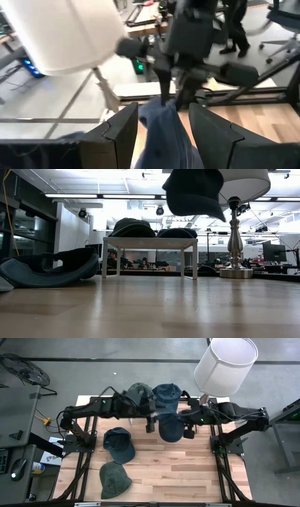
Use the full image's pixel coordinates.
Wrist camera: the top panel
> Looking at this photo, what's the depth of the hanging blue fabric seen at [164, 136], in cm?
18.4
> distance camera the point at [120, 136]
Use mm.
63
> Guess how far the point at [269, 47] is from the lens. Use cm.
213.8
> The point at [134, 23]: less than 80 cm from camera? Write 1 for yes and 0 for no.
0
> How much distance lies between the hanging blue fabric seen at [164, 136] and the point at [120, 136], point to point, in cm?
13.1
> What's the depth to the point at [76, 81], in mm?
2673
